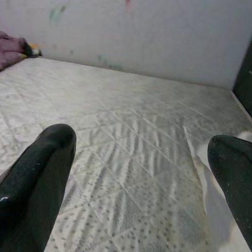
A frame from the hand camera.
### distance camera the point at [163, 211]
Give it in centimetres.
approx. 50.1 cm

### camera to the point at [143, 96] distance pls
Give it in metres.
approx. 1.033 m

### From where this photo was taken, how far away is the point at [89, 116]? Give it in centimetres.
approx. 82.6 cm

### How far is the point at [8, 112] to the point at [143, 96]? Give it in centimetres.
approx. 57.7 cm

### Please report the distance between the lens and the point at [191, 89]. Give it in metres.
approx. 1.172 m

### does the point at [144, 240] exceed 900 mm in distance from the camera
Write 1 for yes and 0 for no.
0

